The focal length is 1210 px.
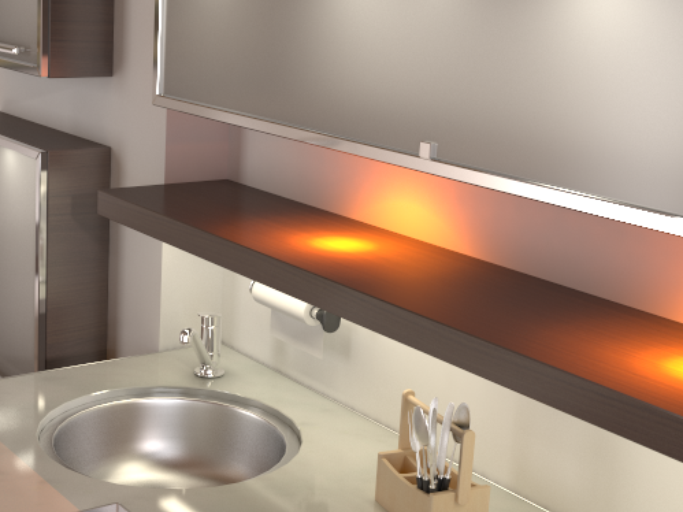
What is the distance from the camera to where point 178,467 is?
7.49ft

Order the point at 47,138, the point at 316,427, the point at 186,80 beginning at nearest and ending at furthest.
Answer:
the point at 186,80
the point at 316,427
the point at 47,138

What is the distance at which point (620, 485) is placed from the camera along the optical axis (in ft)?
5.85

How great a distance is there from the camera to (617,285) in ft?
5.74

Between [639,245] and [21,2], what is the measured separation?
142 cm

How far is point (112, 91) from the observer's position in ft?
8.33

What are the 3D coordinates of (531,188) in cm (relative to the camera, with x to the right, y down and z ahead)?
(22, -8, 143)

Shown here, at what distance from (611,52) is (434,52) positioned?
0.27 metres

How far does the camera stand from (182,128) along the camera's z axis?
2405mm

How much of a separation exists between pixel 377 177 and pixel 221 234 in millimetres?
306

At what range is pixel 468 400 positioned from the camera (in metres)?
2.01

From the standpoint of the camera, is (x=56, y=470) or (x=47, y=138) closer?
(x=56, y=470)

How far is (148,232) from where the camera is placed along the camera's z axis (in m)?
2.17

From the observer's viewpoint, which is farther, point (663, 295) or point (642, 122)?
point (663, 295)

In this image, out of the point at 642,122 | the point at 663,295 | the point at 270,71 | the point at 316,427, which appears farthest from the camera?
the point at 316,427

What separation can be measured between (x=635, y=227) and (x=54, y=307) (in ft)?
4.39

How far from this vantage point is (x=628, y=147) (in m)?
1.33

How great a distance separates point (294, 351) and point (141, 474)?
1.24ft

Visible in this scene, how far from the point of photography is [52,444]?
204 cm

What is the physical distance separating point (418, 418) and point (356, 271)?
24 cm

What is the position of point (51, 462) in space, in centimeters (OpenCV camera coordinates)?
(-47, 33, 193)

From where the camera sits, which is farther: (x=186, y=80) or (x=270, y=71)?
(x=186, y=80)

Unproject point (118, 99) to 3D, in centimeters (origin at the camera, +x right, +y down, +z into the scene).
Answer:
(-47, -33, 252)
